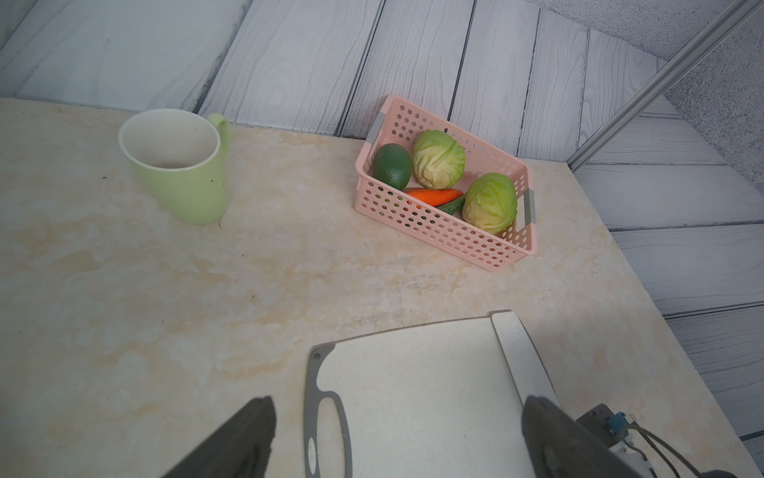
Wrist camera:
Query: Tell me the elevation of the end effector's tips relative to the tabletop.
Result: 231 mm.
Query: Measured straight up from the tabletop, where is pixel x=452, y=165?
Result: 66 mm.
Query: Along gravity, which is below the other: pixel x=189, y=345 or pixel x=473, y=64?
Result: Pixel x=189, y=345.
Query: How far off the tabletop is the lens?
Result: 332 mm.
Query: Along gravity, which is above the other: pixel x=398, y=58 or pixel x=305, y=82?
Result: Pixel x=398, y=58.
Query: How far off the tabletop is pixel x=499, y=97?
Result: 106 mm.
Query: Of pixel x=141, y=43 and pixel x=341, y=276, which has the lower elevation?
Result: Pixel x=341, y=276.
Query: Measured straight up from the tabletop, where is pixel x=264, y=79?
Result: 56 mm.
